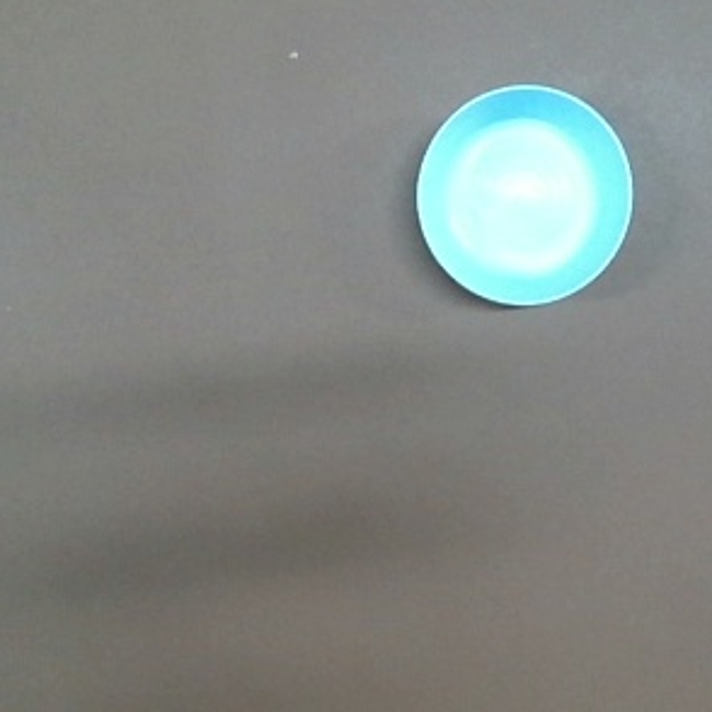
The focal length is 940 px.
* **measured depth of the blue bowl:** 55.8 cm
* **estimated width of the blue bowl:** 12.4 cm
